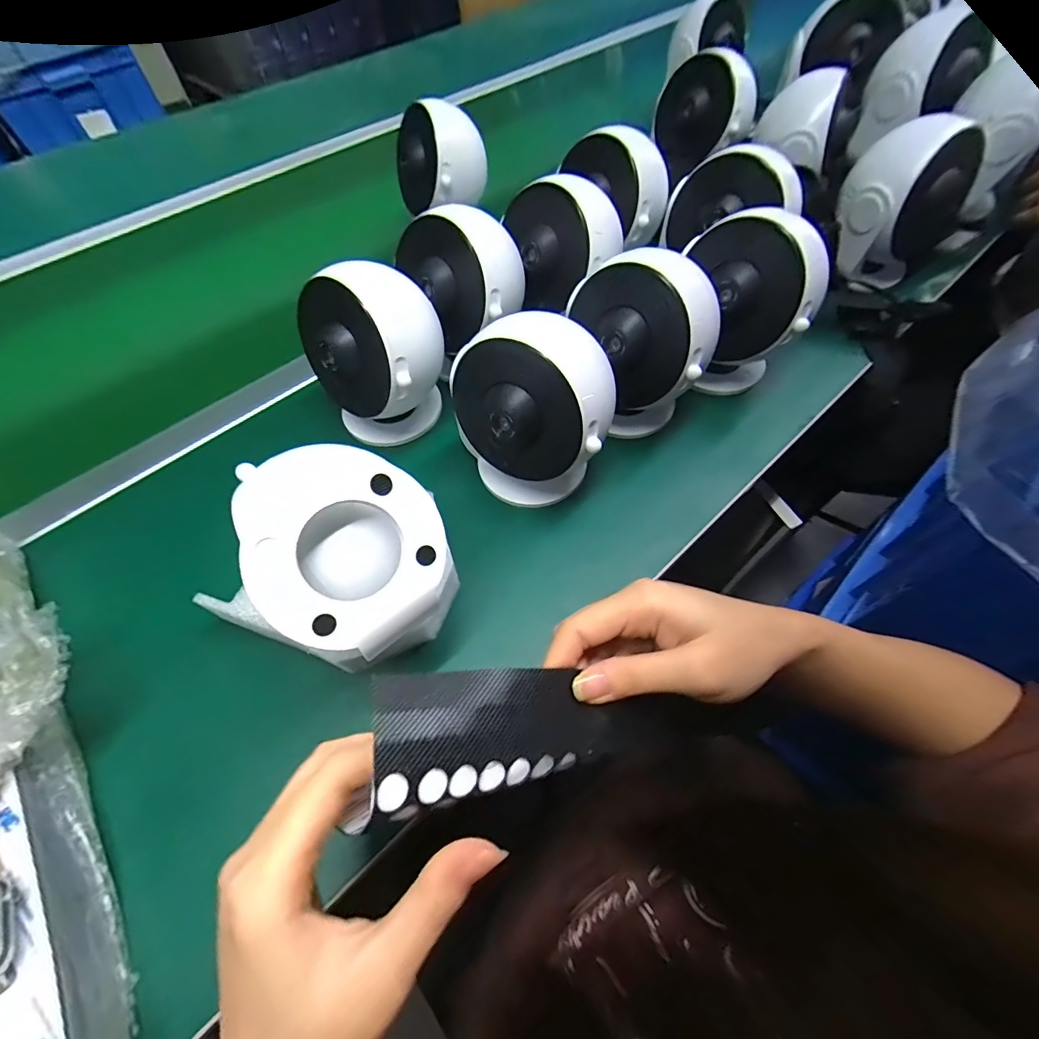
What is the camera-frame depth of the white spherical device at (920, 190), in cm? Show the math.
Edge pixels: (943, 113), (871, 287)
Actual size parallel to the image plane ≈ 16.8 cm
Apparent size = √((943 − 871)² + (287 − 113)²) = 188 px
Focal length ≈ 460 px
Distance from the camera = focal length × actual size ÷ apparent size = 460 × 16.8 ÷ 188 = 41.1 cm
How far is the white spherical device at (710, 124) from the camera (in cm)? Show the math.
Edge pixels: (654, 141), (754, 72)
Actual size parallel to the image plane ≈ 13.6 cm
Apparent size = √((754 − 654)² + (141 − 72)²) = 121 px
Distance from the camera = focal length × actual size ÷ apparent size = 460 × 13.6 ÷ 121 = 51.7 cm
